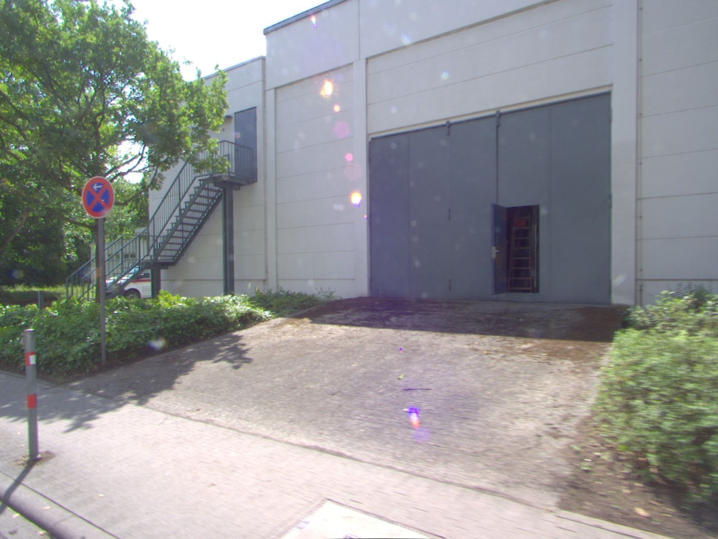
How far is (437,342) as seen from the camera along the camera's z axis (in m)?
6.55

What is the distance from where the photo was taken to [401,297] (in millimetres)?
11415

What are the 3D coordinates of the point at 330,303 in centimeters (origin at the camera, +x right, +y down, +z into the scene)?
(-69, 80, 1072)

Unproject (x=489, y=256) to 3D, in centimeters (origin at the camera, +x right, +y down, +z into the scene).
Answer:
(303, -29, 1005)

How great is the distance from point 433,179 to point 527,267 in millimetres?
3371

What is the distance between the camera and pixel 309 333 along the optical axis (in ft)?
25.8

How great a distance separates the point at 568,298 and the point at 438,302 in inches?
108

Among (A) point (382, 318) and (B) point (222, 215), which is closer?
(A) point (382, 318)

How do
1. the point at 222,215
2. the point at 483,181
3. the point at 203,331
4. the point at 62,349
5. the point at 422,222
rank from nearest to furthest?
the point at 62,349 < the point at 203,331 < the point at 483,181 < the point at 422,222 < the point at 222,215

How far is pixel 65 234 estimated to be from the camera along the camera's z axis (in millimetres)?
24174

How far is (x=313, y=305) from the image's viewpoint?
10.6m

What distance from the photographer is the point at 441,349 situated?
243 inches

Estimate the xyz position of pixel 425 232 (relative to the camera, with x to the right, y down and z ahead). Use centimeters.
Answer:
(169, -90, 1102)

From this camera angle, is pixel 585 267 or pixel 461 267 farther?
pixel 461 267

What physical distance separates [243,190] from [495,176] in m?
8.25

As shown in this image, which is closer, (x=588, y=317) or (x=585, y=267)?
(x=588, y=317)

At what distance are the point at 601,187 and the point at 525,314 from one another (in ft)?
10.3

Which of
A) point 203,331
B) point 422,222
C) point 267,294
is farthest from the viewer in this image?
point 267,294

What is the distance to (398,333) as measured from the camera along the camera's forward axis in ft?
23.8

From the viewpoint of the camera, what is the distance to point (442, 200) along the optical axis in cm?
1076

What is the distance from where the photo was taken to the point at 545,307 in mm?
8516

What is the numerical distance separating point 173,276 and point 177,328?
32.1 feet

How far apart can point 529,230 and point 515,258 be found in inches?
36.0
